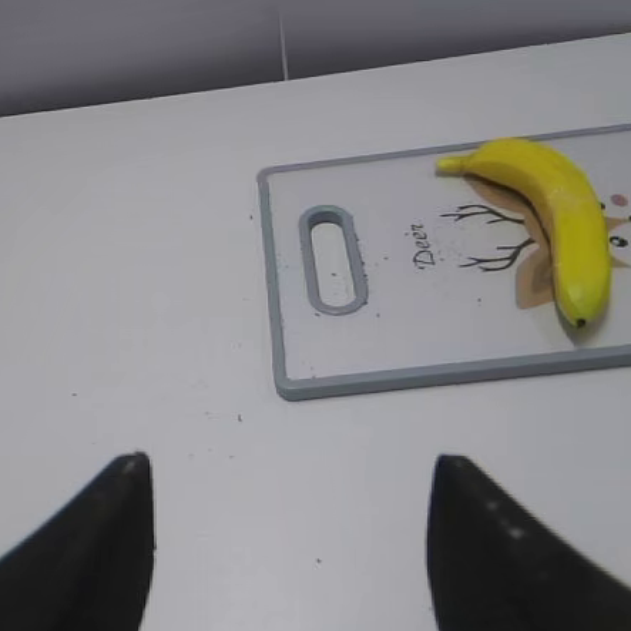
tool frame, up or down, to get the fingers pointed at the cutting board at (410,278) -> Move the gripper down.
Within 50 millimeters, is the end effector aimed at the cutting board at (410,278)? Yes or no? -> No
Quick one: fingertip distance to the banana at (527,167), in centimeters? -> approx 43.5 centimeters
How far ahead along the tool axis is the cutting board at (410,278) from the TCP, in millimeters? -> It's 351 millimeters.
